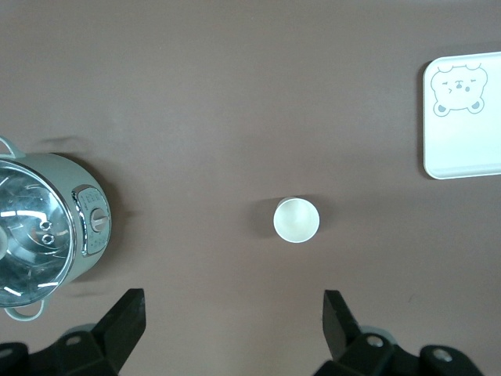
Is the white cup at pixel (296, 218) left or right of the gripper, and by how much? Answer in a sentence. Laterally, the white cup at pixel (296, 218) lies away from the gripper tips by 0.093m right.
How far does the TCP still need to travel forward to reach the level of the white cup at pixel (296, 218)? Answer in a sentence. The gripper's remaining advance to be level with the white cup at pixel (296, 218) is 0.423m.
